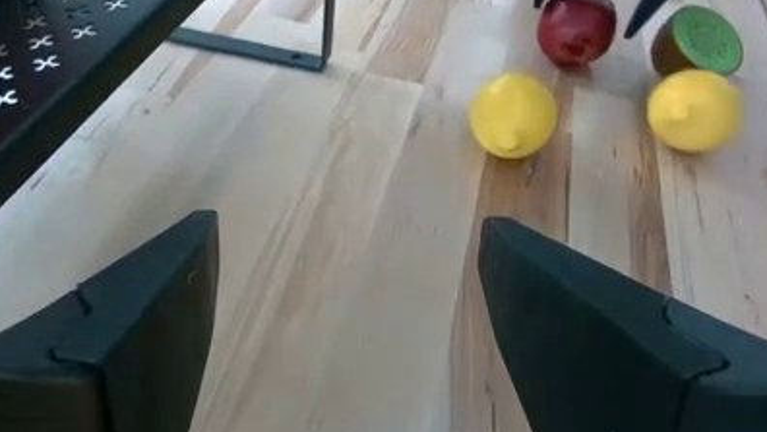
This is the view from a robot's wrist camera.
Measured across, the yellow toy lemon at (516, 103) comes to 4.4 centimeters.
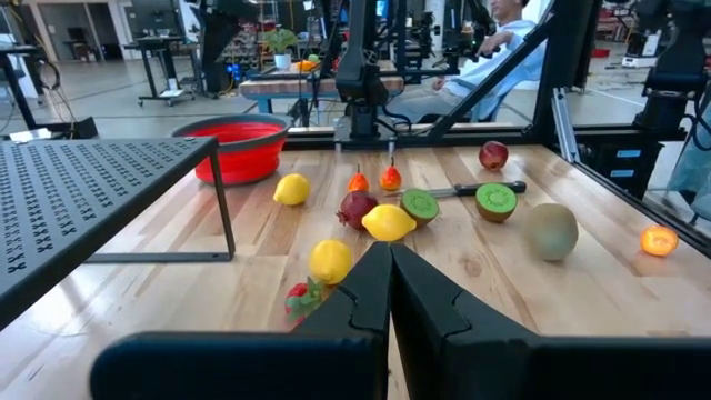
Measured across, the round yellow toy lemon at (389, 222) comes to 4.5 centimeters.
